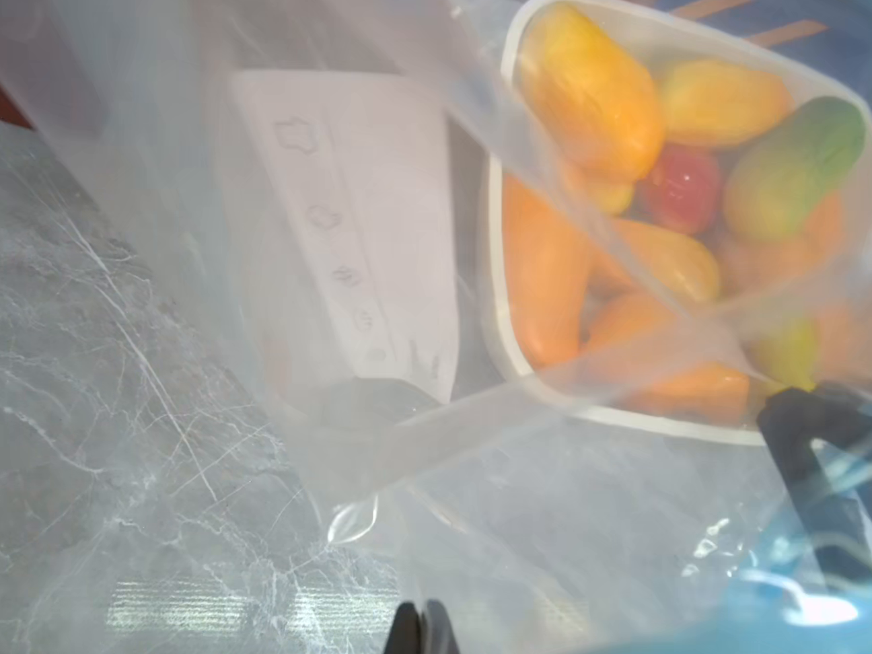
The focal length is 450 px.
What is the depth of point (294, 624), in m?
0.282
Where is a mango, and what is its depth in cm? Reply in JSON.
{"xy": [722, 101], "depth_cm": 29.0}
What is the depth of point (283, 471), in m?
0.292
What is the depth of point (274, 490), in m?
0.289
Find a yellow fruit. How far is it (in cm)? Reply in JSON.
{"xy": [587, 87], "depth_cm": 27.0}
